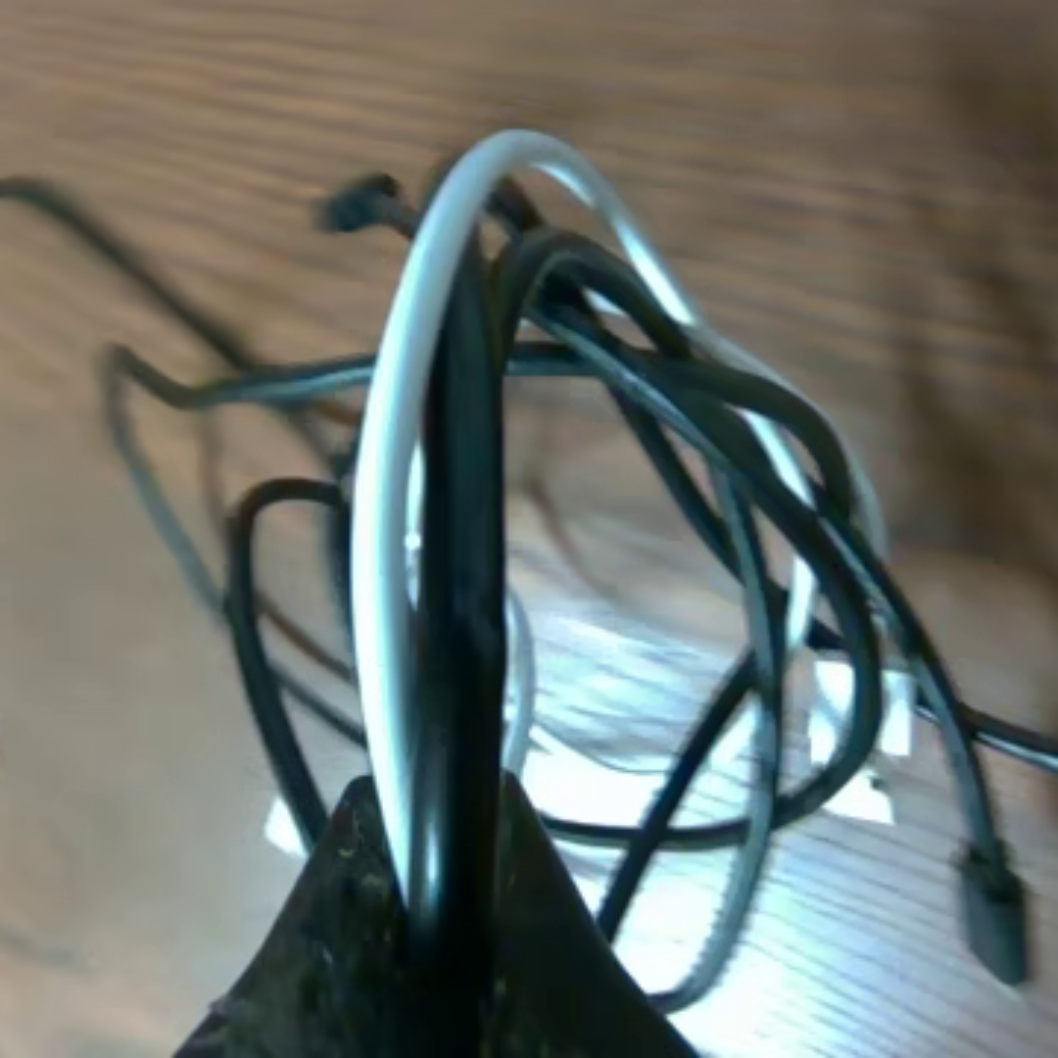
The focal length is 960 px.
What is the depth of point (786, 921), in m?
0.204
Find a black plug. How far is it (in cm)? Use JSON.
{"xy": [994, 886], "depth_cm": 18.1}
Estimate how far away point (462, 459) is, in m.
0.075
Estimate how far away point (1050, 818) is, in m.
0.177
